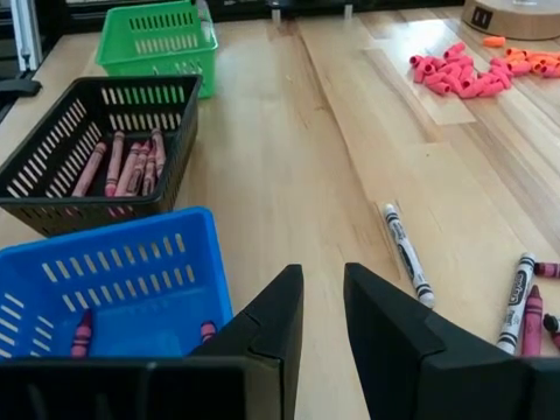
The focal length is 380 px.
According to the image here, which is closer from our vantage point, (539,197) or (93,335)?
(93,335)

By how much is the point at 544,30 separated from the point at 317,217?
43.2 centimetres

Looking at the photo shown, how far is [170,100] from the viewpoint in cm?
33.8

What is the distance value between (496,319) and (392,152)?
0.163 m

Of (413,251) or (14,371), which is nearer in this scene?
(14,371)

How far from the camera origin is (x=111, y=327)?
222 mm

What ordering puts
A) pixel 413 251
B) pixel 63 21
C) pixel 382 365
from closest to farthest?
pixel 382 365 < pixel 413 251 < pixel 63 21

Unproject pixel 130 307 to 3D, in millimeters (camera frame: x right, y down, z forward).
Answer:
(-90, 59, 231)

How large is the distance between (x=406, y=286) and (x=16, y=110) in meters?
0.423

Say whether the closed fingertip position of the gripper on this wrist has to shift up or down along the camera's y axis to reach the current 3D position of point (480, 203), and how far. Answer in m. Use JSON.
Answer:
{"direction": "up", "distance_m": 0.024}

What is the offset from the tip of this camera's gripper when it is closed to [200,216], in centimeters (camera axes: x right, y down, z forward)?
(-5.7, -1.6, 9.8)

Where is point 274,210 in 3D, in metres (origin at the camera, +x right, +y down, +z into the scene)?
(-0.004, 0.001, 0.285)

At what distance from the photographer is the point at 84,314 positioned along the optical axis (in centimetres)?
22.1

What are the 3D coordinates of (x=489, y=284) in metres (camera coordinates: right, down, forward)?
(0.132, 0.047, 0.232)

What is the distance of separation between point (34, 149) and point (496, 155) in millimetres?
365

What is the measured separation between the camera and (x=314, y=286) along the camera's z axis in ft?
0.779

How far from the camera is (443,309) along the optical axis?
0.221 meters

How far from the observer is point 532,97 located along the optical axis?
38.4 centimetres

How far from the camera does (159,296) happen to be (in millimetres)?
233

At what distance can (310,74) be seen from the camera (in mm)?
437

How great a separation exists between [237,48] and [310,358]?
0.415 metres

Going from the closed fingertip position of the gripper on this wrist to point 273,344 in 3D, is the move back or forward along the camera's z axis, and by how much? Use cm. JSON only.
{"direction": "back", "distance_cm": 4.7}

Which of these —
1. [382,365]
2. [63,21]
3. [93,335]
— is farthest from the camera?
[63,21]

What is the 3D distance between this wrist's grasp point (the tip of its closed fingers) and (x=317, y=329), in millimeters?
119

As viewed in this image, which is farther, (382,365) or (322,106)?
(322,106)

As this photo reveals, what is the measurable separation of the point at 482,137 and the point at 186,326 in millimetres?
299

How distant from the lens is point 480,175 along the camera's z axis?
0.996 ft
